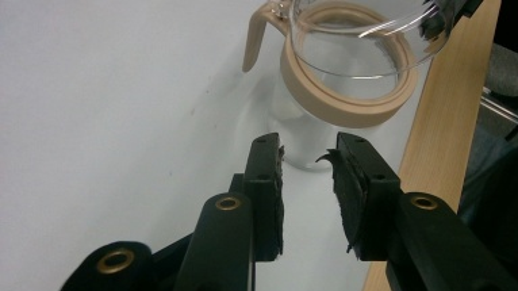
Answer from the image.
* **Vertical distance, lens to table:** 213 mm
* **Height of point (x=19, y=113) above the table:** 0 mm
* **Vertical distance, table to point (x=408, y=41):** 102 mm
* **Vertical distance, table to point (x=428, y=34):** 108 mm
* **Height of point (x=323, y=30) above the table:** 93 mm
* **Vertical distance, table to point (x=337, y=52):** 89 mm
